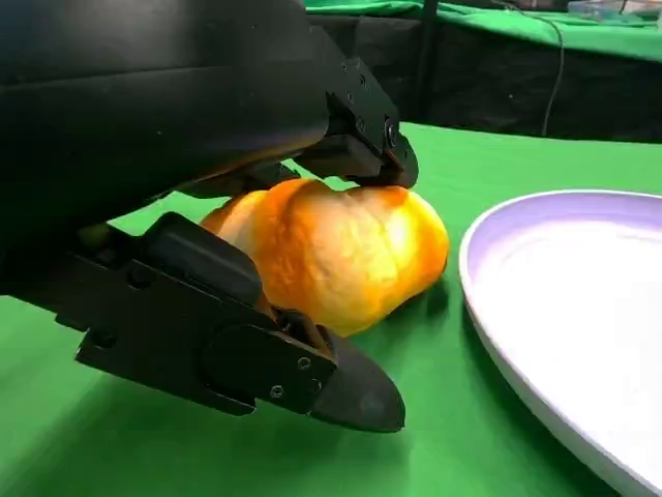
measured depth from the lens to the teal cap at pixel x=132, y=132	no teal cap in view
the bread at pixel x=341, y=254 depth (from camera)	125 millimeters
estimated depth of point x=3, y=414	124 millimeters
